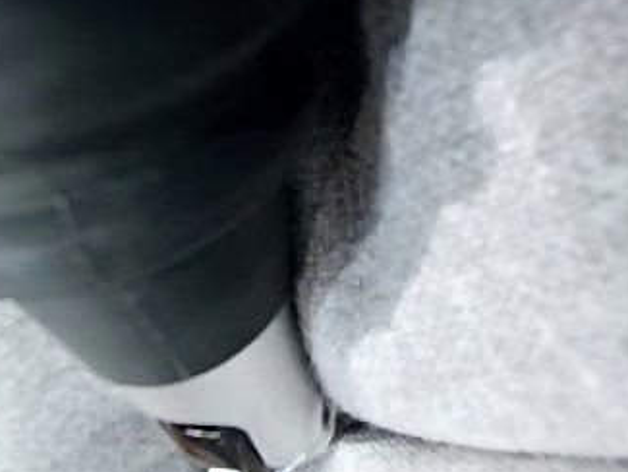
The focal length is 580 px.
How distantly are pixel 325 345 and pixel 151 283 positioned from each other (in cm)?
2.2

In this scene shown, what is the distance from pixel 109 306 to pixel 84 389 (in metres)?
0.023

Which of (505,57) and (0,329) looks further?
(0,329)

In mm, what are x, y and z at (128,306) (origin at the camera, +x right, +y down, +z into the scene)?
(-20, 8, 66)

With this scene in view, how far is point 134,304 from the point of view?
0.066 metres

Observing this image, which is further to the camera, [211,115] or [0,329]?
[0,329]

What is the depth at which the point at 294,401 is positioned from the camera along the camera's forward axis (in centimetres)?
8.3

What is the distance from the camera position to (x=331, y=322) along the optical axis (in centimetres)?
7.1

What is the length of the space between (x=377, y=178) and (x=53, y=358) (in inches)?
1.97

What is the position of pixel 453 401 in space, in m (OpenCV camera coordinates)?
(0.016, 0.018, 0.065)

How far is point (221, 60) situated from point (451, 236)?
0.093 feet

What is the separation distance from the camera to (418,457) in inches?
3.02

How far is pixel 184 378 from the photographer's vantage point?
71mm

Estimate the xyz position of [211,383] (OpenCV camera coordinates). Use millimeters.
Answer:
(-12, 18, 72)

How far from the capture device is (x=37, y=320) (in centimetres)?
6.8

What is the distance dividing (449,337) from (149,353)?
0.111 feet

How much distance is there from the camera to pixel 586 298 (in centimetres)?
5.4

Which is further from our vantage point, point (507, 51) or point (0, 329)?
point (0, 329)

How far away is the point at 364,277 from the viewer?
0.215 ft

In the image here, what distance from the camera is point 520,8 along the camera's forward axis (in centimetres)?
5.3
